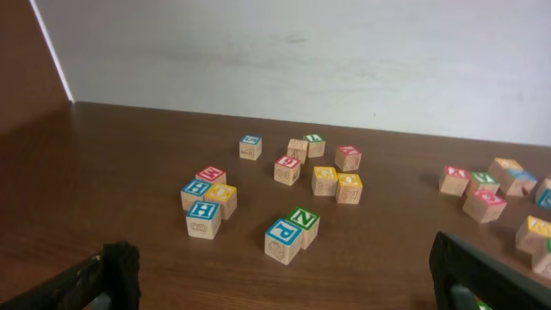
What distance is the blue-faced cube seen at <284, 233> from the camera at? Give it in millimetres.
292 mm
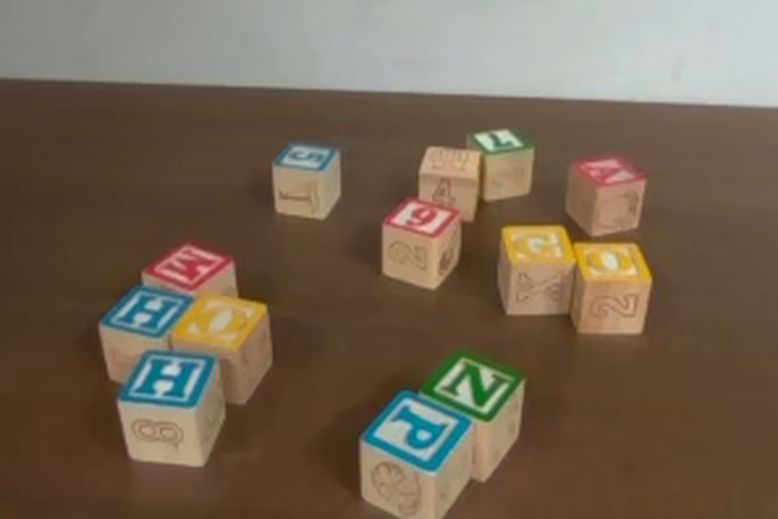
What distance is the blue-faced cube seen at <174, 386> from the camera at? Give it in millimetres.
311 mm
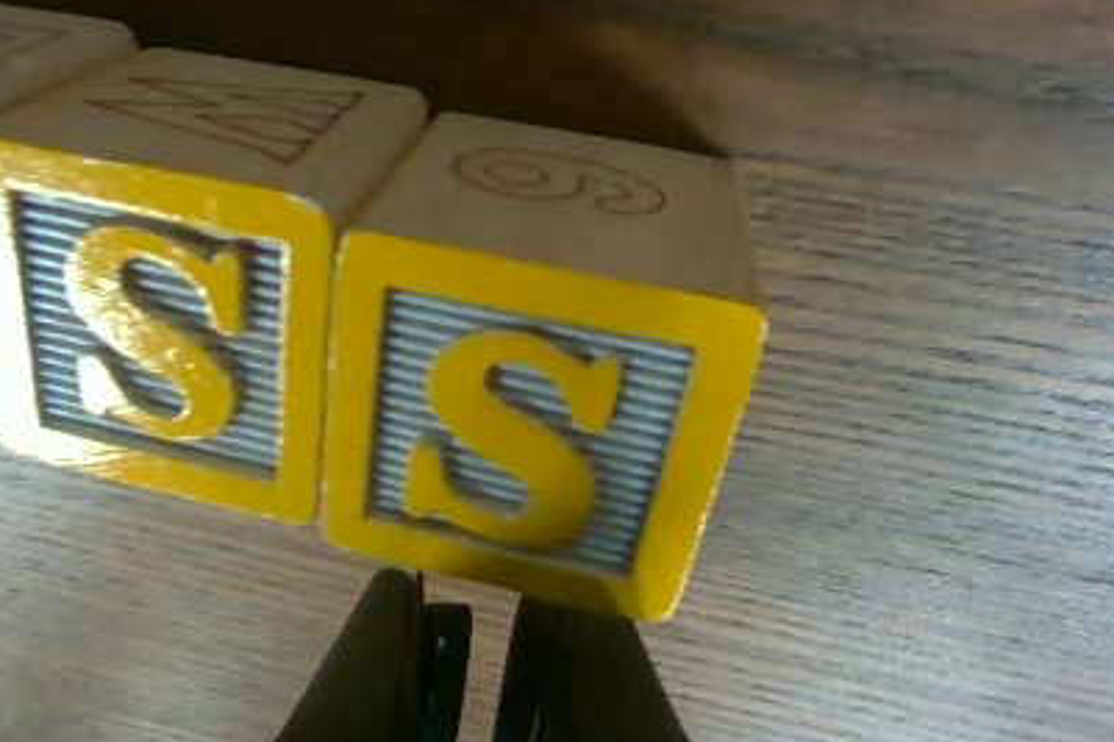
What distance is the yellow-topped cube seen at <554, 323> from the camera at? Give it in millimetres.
62 mm
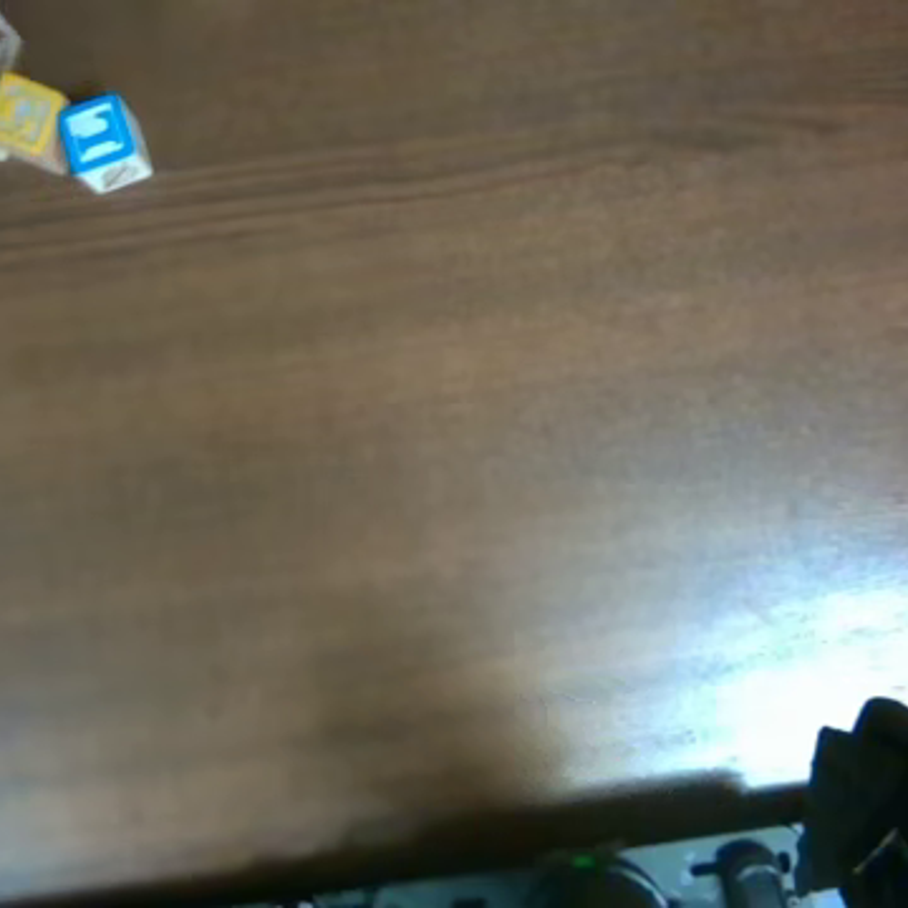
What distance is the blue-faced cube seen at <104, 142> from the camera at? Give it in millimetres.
378 mm
